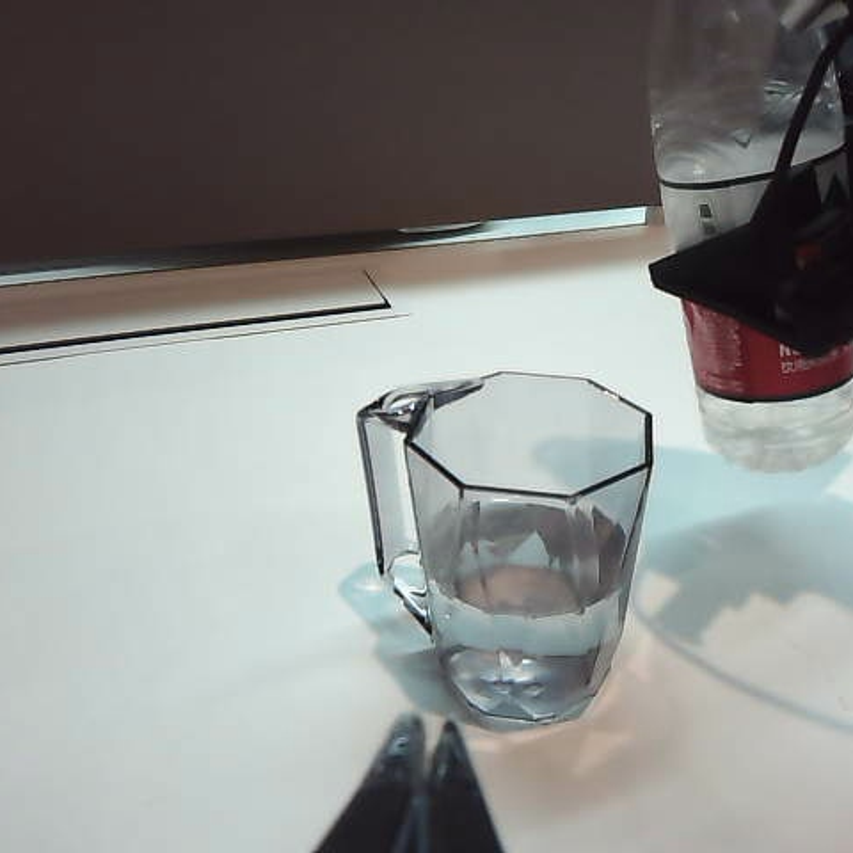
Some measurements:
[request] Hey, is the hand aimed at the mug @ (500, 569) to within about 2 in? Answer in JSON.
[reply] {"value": false}
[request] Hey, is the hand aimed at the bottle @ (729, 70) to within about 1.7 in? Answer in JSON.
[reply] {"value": false}
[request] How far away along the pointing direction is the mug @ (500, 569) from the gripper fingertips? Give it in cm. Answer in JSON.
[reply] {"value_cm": 13}
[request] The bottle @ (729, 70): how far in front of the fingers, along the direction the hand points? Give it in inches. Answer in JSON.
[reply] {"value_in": 9}
